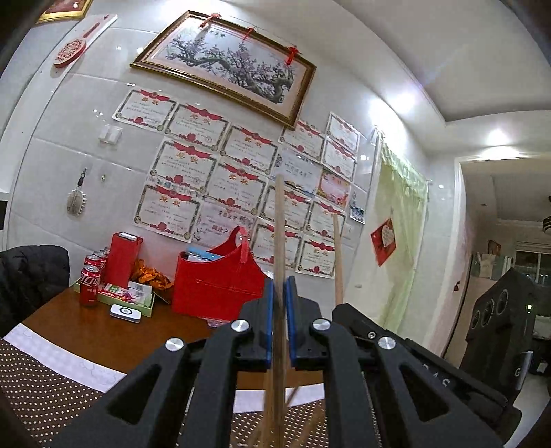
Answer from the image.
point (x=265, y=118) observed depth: 39 inches
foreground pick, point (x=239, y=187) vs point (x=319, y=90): Point (x=239, y=187)
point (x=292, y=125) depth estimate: 41 inches
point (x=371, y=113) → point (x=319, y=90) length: 21 inches
